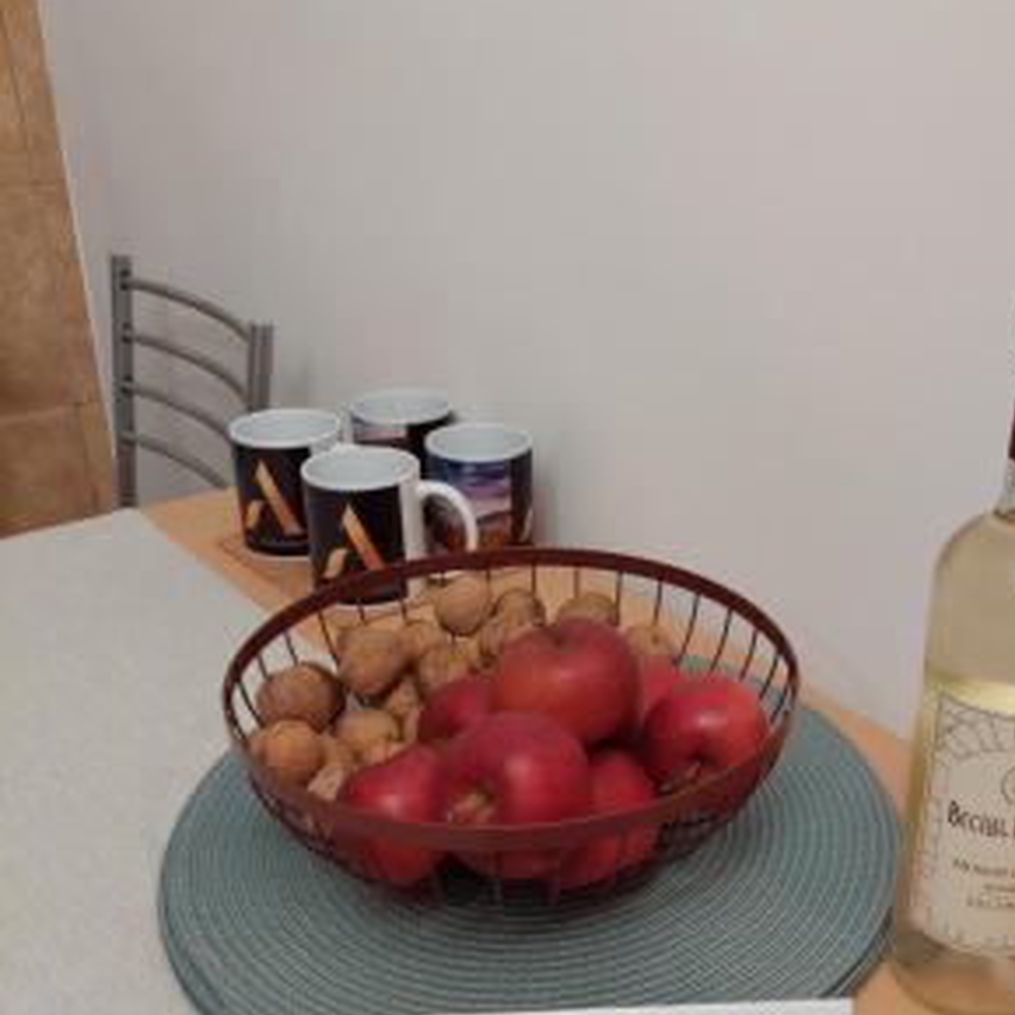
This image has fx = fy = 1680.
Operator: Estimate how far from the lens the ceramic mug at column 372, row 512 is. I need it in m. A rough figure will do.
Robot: About 1.06 metres from the camera.
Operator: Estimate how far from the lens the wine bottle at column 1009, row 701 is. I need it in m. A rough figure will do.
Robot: About 0.69 metres from the camera.
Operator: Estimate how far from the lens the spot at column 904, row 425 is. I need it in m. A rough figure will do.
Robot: About 0.90 metres from the camera.
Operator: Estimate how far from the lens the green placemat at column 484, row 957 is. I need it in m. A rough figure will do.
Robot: About 0.76 metres from the camera.
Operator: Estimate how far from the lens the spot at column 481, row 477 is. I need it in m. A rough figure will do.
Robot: About 1.11 metres from the camera.
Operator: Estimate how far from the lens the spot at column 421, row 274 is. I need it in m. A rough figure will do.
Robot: About 1.28 metres from the camera.
